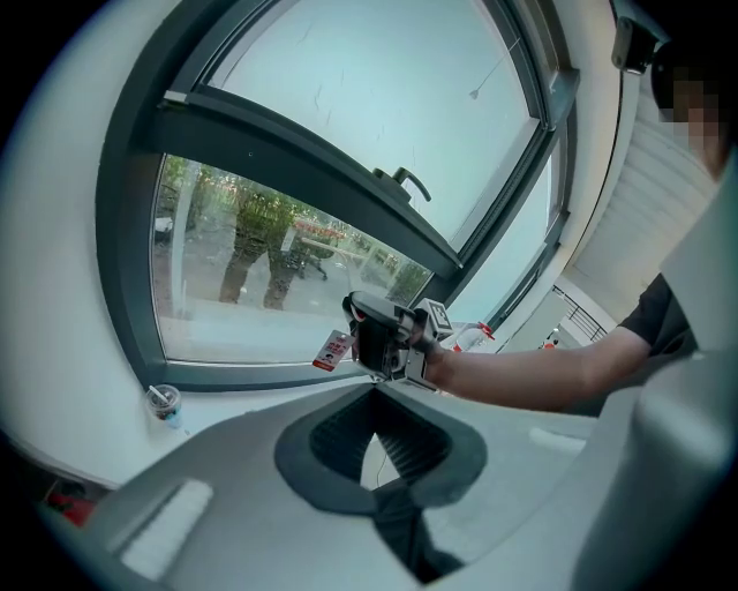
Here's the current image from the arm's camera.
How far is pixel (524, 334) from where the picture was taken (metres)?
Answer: Approx. 2.108 metres.
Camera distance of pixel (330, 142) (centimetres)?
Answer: Approx. 26.0 centimetres.
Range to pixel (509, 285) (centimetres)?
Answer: Approx. 157.2 centimetres.
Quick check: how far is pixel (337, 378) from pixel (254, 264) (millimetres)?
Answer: Approx. 572 millimetres.
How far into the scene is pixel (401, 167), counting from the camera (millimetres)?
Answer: Approx. 347 millimetres.
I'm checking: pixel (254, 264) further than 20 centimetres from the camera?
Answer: Yep.
